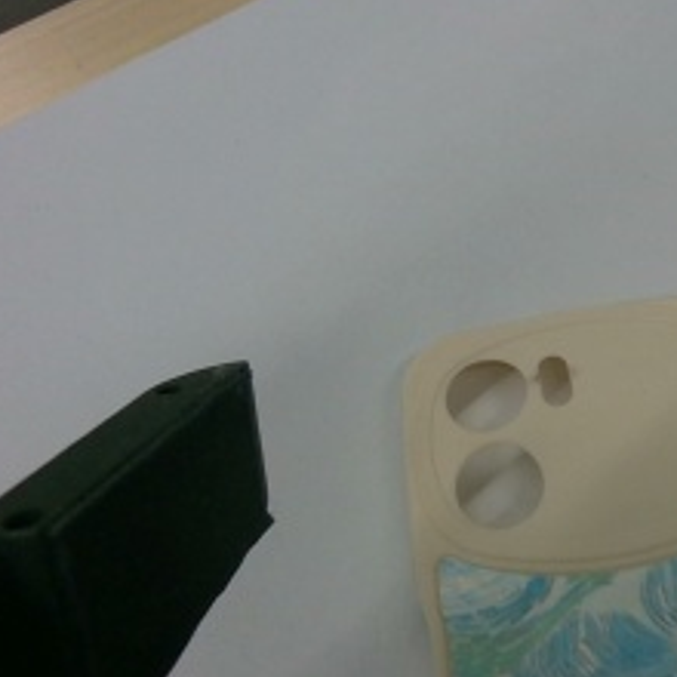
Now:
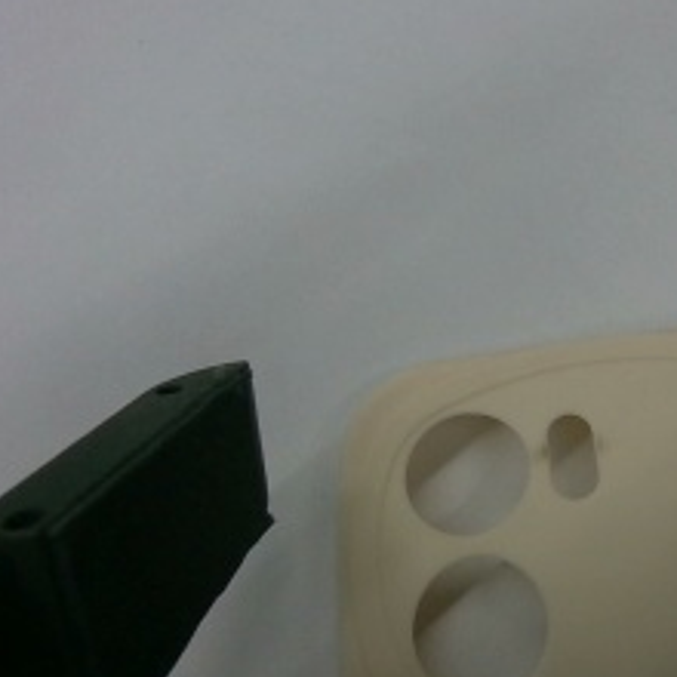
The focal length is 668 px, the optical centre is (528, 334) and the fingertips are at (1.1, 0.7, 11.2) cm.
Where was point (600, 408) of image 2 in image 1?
[573, 351]
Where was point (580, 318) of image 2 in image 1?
[559, 305]
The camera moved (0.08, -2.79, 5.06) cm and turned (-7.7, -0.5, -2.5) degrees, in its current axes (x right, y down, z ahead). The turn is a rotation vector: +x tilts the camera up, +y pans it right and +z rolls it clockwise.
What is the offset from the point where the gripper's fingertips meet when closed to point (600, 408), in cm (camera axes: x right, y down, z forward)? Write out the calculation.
Same point in image 1: (573, 351)
Lens distortion: small
Without the rotation = (573, 351) rotated by (7.7, 0.5, 2.5) degrees = (580, 263)
Parallax in y = 263 - 408 = -145 px
Pixels from centre = 263 - 334 = -71 px
Depth = (focal length * move down - pixels from centre * move ahead) / parallax = (668 * (-2.79) - (-71) * 5.06) / (-145) = (-1863.72 - (-359.26)) / (-145) = -1504.46 / (-145) = 10.4 cm
Right of the camera = (x - centre x) * depth / focal length = (600 - 528) * 10.4 / 668 = 1.1 cm
Down from the camera = (y - centre y) * depth / focal length = (408 - 334) * 10.4 / 668 = 1.2 cm
Offset = (right, down, depth) - fingertips = (1.1, 1.2, 10.4) - (1.1, 0.7, 11.2) = (0.0, 0.5, -0.8) cm
Would the fingertips close on that exact spot? yes
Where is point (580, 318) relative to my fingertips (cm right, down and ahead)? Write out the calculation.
Same point in image 1: (559, 305)
Lens distortion: small
Without the rotation = (559, 305) rotated by (7.7, 0.5, 2.5) degrees = (569, 216)
Parallax in y = 216 - 318 = -102 px
Pixels from centre = 216 - 334 = -118 px
Depth = (focal length * move down - pixels from centre * move ahead) / parallax = (668 * (-2.79) - (-118) * 5.06) / (-102) = (-1863.72 - (-597.08)) / (-102) = -1266.64 / (-102) = 12.4 cm
Right of the camera = (x - centre x) * depth / focal length = (580 - 528) * 12.4 / 668 = 1.0 cm
Down from the camera = (y - centre y) * depth / focal length = (318 - 334) * 12.4 / 668 = -0.3 cm
Offset = (right, down, depth) - fingertips = (1.0, -0.3, 12.4) - (1.1, 0.7, 11.2) = (-0.1, -1.0, 1.2) cm
Would the fingertips close on that exact spot? maybe
